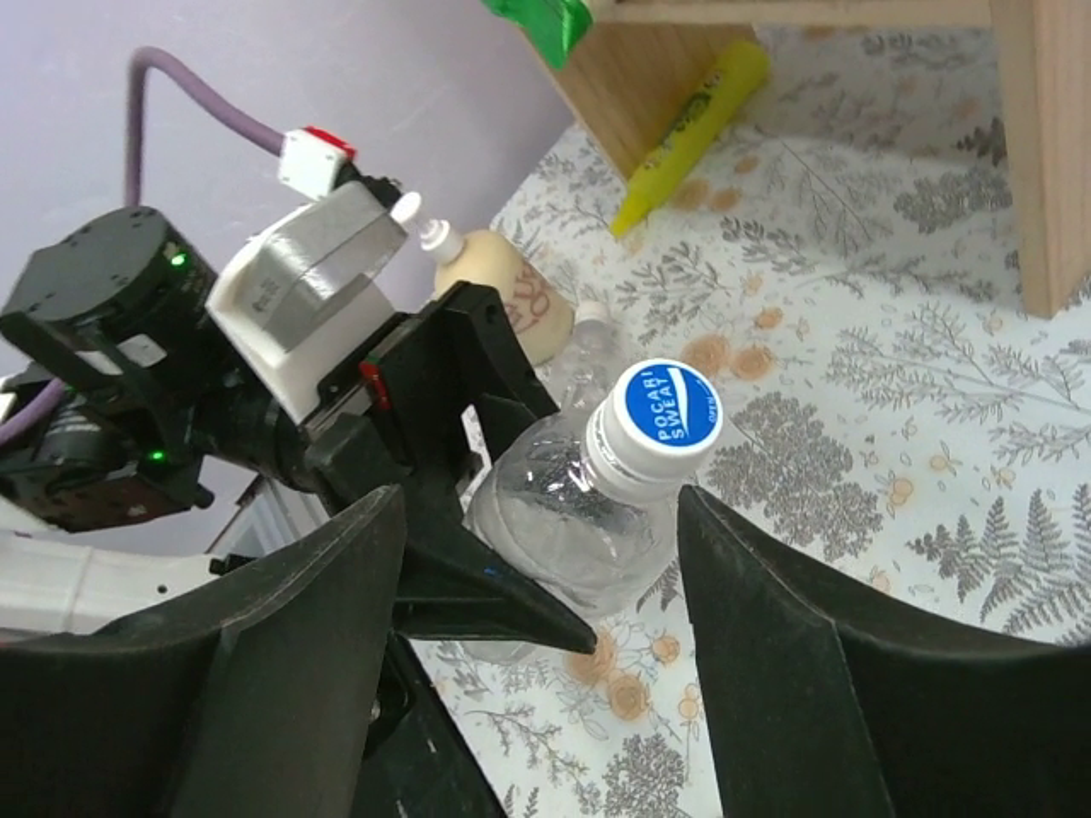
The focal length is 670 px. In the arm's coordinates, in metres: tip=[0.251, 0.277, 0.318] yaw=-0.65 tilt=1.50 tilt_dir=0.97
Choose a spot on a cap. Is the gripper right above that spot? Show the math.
Cap: at (660, 420)
Spot straight below the gripper: (864, 724)
Error right in the image ≈ 0.021 m, after correcting for the viewing angle (in raw pixels, the point is left of the landing spot)
Error up in the image ≈ 0.027 m
Image right, in the arm's axes = (cos(yaw), sin(yaw)) = (cos(-0.65), sin(-0.65)) = (0.796, -0.605)
Image up, in the arm's axes = (-sin(yaw), cos(yaw)) = (0.605, 0.796)
Move = error right * image right + error up * image up = 0.021 * (0.796, -0.605) + 0.027 * (0.605, 0.796) = (0.033, 0.009) m
New position = tip + move = (0.251, 0.277) + (0.033, 0.009) = (0.284, 0.286) m
Distance to move = sqrt(0.033^2 + 0.009^2) = 0.034 m
Lined up (within 0.02 m)? 0.034 >= 0.02, so no
